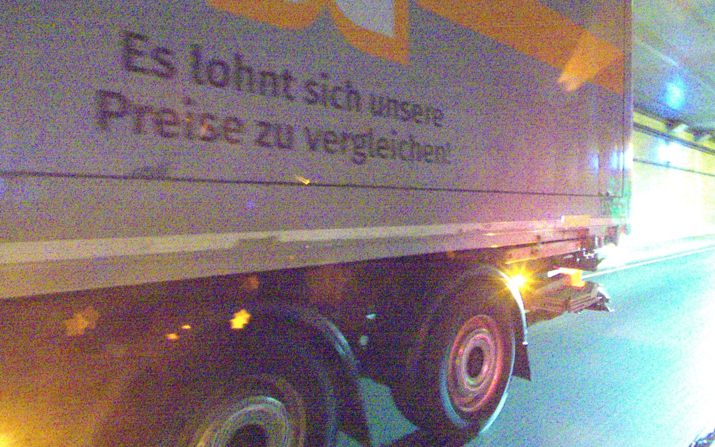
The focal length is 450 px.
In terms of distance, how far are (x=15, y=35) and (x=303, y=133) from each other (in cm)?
94

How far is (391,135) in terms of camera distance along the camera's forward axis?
221cm

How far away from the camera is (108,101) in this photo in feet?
5.08

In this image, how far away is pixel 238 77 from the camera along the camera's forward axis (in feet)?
5.37

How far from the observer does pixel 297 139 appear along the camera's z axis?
180 centimetres

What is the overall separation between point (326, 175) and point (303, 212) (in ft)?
0.60

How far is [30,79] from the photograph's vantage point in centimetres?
126

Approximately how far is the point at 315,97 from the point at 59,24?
35.7 inches

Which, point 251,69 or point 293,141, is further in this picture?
point 293,141

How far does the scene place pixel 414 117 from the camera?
2355 millimetres

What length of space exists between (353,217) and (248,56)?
75cm

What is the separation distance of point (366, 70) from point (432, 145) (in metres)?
0.57

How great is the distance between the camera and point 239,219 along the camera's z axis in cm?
163

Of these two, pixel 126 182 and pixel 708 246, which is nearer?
pixel 126 182

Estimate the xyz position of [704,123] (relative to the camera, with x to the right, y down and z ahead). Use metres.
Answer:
(14.08, -3.92, 17.76)

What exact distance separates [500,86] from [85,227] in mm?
2440

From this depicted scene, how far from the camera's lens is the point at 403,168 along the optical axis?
2.32 m

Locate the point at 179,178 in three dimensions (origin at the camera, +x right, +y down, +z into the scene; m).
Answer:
(-0.58, -0.14, 1.46)

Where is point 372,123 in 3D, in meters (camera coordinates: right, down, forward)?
(0.07, -0.45, 2.06)

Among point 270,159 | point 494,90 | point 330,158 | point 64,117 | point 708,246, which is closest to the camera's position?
point 64,117

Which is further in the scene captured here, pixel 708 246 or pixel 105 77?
pixel 708 246

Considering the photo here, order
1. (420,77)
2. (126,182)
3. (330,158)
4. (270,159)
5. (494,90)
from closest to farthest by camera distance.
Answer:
(126,182) < (270,159) < (330,158) < (420,77) < (494,90)

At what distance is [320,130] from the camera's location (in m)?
1.90
